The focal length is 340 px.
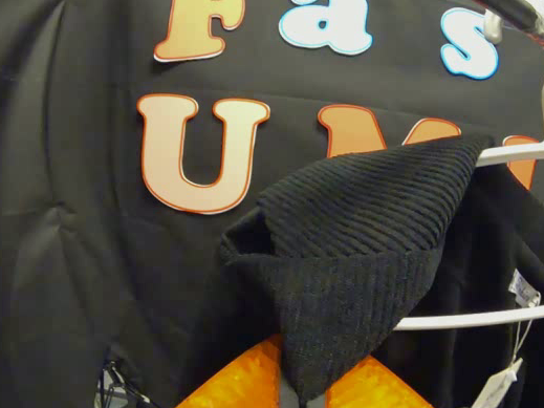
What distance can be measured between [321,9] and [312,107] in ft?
1.098

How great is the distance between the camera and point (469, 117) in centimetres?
77.5

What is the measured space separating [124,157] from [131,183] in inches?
3.33

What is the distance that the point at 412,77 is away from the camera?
2.545 feet

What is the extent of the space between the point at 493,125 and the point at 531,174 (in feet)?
0.776

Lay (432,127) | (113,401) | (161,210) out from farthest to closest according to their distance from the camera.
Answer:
(113,401) > (161,210) > (432,127)

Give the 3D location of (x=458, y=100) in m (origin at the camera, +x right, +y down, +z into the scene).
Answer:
(0.506, -0.317, 0.770)

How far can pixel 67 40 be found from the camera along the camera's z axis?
77.4 centimetres

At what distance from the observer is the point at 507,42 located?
2.391 ft

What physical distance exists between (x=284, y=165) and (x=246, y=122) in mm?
156

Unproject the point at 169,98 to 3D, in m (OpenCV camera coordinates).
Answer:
(-0.282, -0.316, 0.831)

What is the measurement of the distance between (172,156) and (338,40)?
568 millimetres

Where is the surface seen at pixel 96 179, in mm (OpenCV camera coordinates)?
(-533, -73, 917)

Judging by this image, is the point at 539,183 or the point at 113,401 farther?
the point at 113,401

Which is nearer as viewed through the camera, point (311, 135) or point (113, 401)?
point (311, 135)

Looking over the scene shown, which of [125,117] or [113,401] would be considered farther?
[113,401]

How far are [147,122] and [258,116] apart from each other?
1.023ft

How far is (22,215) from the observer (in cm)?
71.9

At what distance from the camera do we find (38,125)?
75.5 cm

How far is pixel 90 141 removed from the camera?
2.905 feet

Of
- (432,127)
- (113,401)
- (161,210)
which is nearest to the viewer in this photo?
(432,127)

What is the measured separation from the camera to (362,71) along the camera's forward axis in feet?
2.575

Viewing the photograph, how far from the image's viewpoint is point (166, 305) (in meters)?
0.987
